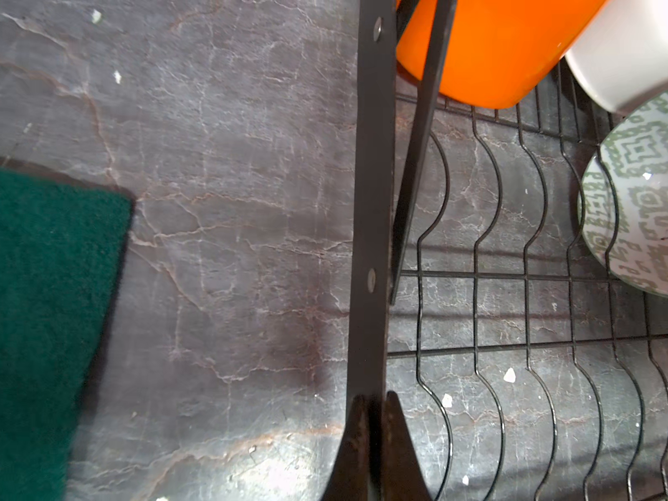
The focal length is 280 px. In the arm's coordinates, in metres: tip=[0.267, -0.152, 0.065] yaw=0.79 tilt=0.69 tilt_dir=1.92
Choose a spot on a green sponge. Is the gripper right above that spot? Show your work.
Green sponge: pixel (50, 228)
Where the gripper would land: (334, 368)
Error right in the image ~ -0.118 m
Error up in the image ~ 0.061 m
Image right, in the arm's axes = (cos(yaw), sin(yaw)) = (cos(0.79), sin(0.79)) = (0.704, 0.710)
Image up, in the arm's axes = (-sin(yaw), cos(yaw)) = (-0.710, 0.704)
Move = error right * image right + error up * image up = -0.118 * (0.704, 0.710) + 0.061 * (-0.710, 0.704) = (-0.126, -0.041) m
Target = tip + move = (0.267, -0.152) + (-0.126, -0.041) = (0.141, -0.193) m
Distance to move = sqrt((-0.126)**2 + (-0.041)**2) = 0.133 m
Lined up (within 0.02 m)? 0.133 >= 0.02, so no
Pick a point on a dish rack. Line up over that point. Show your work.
Dish rack: pixel (565, 359)
Where the gripper would land: (334, 368)
Error right in the image ~ 0.162 m
Error up in the image ~ -0.007 m, after correcting for the viewing angle (in raw pixels, the point is above the landing spot)
Image right, in the arm's axes = (cos(yaw), sin(yaw)) = (cos(0.79), sin(0.79)) = (0.704, 0.710)
Image up, in the arm's axes = (-sin(yaw), cos(yaw)) = (-0.710, 0.704)
Move = error right * image right + error up * image up = 0.162 * (0.704, 0.710) + (-0.007) * (-0.710, 0.704) = (0.119, 0.110) m
Target = tip + move = (0.267, -0.152) + (0.119, 0.110) = (0.386, -0.042) m
Distance to move = sqrt(0.119**2 + 0.110**2) = 0.162 m
Already lined up (within 0.02 m)? 0.162 >= 0.02, so no
